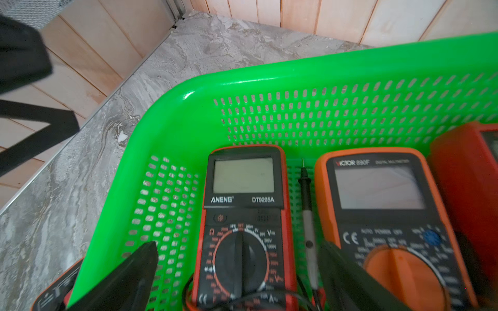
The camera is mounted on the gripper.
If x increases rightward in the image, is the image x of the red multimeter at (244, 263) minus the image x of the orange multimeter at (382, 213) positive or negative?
negative

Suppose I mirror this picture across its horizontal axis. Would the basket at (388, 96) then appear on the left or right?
right

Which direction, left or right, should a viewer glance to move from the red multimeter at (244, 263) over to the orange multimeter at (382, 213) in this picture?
right

